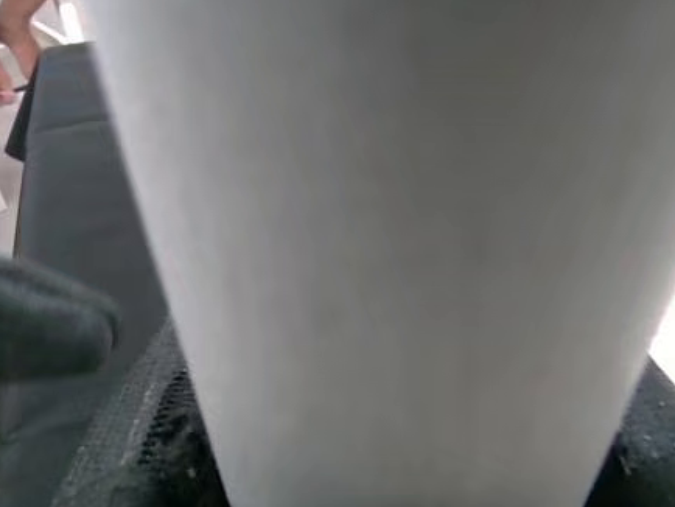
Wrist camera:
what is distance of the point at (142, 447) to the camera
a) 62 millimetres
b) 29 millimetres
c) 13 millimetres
a
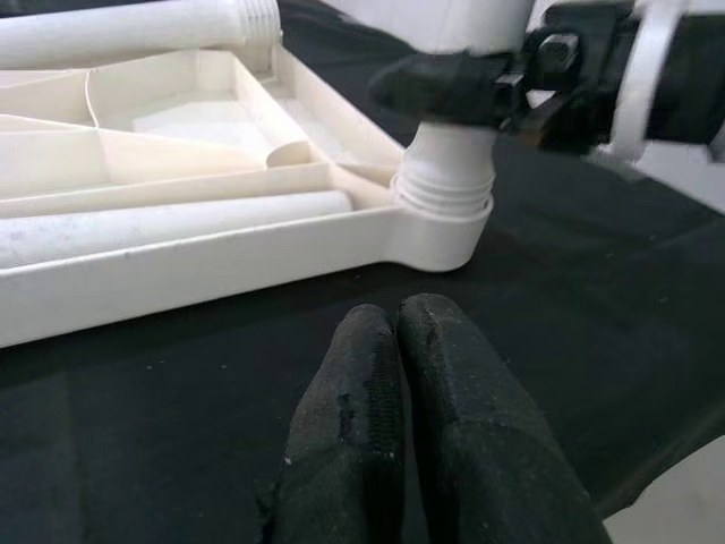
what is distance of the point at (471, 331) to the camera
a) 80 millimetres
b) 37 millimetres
a
